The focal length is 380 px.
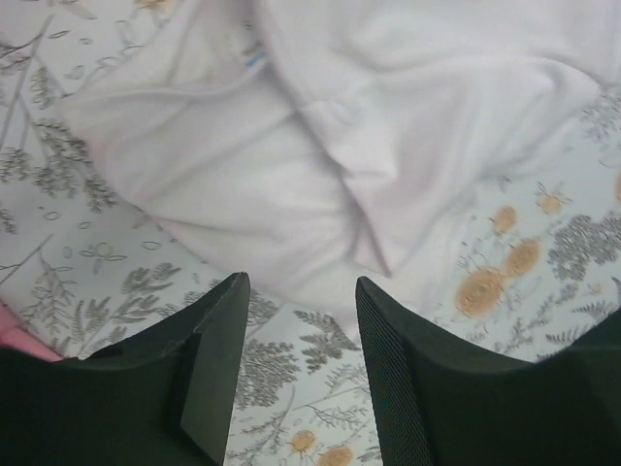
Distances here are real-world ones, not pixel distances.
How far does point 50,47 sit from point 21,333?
14.7 centimetres

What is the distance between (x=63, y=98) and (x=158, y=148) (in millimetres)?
46

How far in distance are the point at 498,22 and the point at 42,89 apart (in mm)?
214

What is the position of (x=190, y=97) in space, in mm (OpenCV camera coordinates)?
(-55, -68, 187)

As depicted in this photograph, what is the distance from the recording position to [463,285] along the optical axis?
27.4 cm

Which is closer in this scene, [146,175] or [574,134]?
[146,175]

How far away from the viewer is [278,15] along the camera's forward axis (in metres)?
0.150

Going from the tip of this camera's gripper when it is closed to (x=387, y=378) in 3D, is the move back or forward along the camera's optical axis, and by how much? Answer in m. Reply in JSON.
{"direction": "back", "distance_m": 0.059}

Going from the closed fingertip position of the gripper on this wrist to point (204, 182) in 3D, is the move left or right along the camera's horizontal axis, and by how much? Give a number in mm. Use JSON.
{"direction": "left", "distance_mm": 51}

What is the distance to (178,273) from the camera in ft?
0.714

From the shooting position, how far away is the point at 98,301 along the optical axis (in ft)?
0.695

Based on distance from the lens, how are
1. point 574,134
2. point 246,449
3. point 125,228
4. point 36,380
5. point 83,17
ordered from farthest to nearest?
point 246,449 → point 574,134 → point 125,228 → point 83,17 → point 36,380

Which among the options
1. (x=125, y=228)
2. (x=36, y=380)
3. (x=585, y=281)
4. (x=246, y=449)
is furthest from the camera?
(x=585, y=281)

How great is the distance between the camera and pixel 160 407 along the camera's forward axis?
6.1 centimetres

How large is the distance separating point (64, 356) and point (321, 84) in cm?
20.7

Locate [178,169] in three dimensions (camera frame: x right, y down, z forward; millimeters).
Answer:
(-65, -35, 197)

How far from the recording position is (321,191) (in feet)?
0.727

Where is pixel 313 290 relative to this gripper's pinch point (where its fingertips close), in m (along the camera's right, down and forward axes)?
(0.008, 0.017, 0.094)

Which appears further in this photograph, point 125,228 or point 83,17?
point 125,228

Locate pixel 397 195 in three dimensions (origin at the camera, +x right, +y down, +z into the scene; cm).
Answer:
(4.9, -2.1, 19.5)

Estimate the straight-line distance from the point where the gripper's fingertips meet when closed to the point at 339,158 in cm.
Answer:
7.4

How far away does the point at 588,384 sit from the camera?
3.2cm

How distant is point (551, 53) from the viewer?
0.187m

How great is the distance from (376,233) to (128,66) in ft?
0.476

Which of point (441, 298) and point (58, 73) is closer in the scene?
point (58, 73)

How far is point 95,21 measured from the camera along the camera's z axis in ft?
0.548

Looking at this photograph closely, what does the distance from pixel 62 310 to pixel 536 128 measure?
27.7cm
